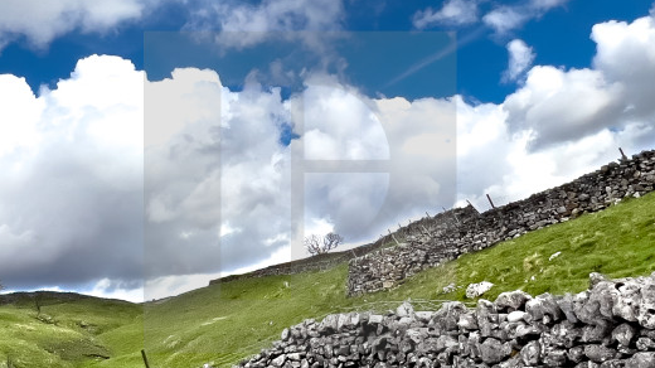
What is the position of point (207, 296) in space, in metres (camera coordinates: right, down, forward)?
(-9.77, 9.09, 48.80)

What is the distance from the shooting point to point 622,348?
302 inches

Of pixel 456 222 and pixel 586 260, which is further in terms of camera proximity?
pixel 456 222

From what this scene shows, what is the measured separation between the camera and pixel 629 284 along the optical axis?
768 centimetres

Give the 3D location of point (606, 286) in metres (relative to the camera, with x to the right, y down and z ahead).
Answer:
(3.49, 1.29, 7.86)

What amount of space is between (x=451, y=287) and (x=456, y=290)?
0.80 metres

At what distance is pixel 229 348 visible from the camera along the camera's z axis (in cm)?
2689

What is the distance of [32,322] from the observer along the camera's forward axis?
53.1 meters

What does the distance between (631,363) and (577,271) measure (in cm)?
1054

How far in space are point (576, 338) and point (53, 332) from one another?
46566 millimetres

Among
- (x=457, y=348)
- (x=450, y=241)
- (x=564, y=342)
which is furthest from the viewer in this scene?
(x=450, y=241)

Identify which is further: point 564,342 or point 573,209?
point 573,209

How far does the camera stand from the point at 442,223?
34.9m

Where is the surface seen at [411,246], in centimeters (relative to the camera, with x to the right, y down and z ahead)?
(470, 356, 3504)

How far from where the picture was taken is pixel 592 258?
58.7ft

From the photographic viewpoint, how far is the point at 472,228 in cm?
3171

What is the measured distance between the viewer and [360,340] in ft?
44.6

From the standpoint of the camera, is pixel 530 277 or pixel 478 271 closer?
pixel 530 277

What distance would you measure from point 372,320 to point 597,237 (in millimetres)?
10602

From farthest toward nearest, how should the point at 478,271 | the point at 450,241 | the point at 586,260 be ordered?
1. the point at 450,241
2. the point at 478,271
3. the point at 586,260

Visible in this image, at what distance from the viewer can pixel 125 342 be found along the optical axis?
45.4 m

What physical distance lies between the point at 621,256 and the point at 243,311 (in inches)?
1018

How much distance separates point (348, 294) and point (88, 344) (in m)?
21.5
